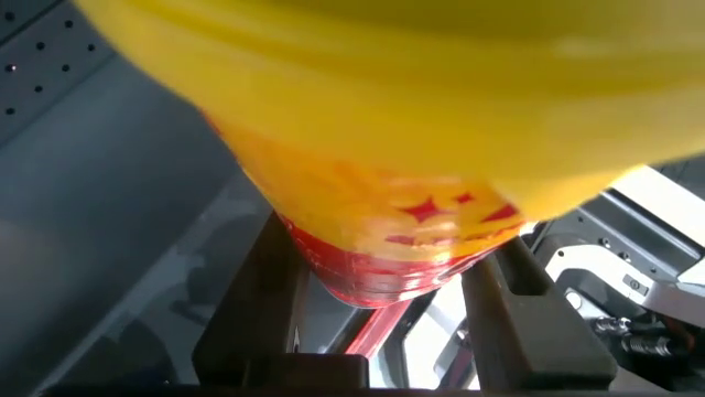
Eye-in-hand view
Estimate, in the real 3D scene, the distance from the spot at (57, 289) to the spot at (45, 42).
Approx. 163mm.
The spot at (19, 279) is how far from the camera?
Approx. 225mm.
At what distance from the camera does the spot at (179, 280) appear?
Approx. 237mm.
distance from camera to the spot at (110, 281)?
Approx. 236mm.
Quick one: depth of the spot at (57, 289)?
Approx. 229mm.
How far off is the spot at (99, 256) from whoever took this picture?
Approx. 238mm.
